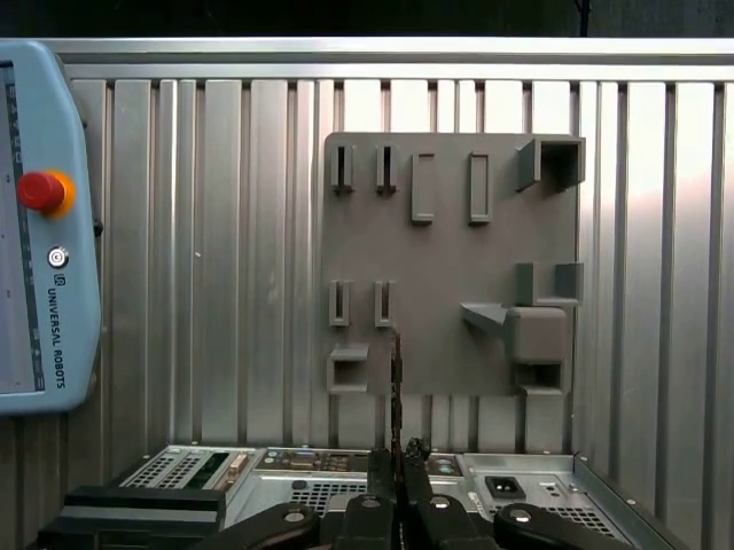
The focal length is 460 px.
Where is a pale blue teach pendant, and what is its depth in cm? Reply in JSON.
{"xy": [53, 345], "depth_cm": 35.2}
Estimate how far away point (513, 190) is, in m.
0.37
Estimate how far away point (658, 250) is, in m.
0.38
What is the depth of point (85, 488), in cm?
26.5
